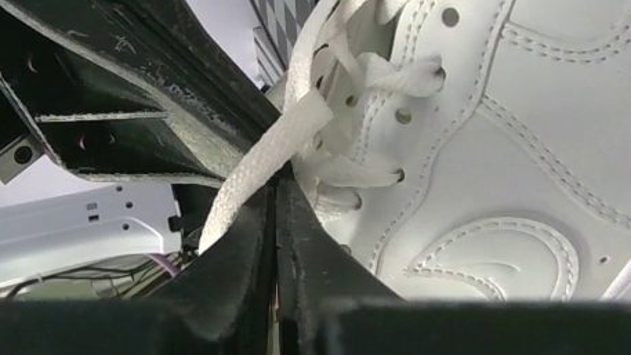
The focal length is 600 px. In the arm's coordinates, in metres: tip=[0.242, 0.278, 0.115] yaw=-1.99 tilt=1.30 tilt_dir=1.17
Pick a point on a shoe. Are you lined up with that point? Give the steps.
Shoe: pixel (573, 73)
Going straight down, the gripper lands at: (340, 173)
Error right in the image ≈ 0.016 m
Error up in the image ≈ 0.041 m
Image right, in the arm's axes = (cos(yaw), sin(yaw)) = (cos(-1.99), sin(-1.99)) = (-0.407, -0.913)
Image up, in the arm's axes = (-sin(yaw), cos(yaw)) = (0.913, -0.407)
Move = error right · image right + error up · image up = 0.016 · (-0.407, -0.913) + 0.041 · (0.913, -0.407) = (0.031, -0.031) m
New position = tip + move = (0.242, 0.278) + (0.031, -0.031) = (0.273, 0.247) m
Distance to move = √(0.031² + (-0.031)²) = 0.044 m
Lined up (within 0.02 m)? 0.044 ≥ 0.02, so no
